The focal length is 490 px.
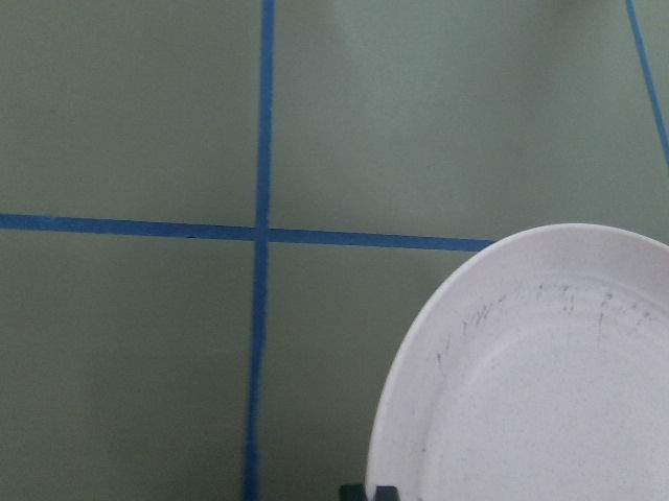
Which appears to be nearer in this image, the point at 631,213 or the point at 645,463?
the point at 645,463

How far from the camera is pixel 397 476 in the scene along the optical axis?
18.0 centimetres

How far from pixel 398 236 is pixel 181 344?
0.579ft

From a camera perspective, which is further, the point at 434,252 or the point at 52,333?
the point at 434,252

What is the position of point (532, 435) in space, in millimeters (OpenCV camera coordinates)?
(85, 79, 209)

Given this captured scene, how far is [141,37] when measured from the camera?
36.4 centimetres

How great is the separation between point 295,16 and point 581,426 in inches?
14.32

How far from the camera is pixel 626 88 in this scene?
48.8 cm

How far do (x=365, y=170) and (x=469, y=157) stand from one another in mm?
97

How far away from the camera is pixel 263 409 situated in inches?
12.46

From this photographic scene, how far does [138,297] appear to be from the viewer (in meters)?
0.315

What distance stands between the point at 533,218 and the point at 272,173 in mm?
224

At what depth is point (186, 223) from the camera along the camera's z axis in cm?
33.5

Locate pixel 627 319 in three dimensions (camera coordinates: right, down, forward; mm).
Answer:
(140, 32, 232)

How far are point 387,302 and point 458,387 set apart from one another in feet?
0.518

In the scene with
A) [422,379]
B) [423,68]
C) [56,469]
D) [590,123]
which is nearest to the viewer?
[422,379]

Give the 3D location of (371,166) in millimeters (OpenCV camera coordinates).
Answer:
(29, -69, 386)

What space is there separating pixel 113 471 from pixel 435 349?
0.214 metres

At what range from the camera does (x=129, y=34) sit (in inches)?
14.24

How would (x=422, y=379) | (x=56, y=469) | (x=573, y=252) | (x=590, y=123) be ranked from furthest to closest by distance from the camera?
(x=590, y=123) > (x=56, y=469) > (x=573, y=252) > (x=422, y=379)

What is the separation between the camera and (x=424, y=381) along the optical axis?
0.192m

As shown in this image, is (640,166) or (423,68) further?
(640,166)

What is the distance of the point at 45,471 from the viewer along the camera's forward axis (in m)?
0.277
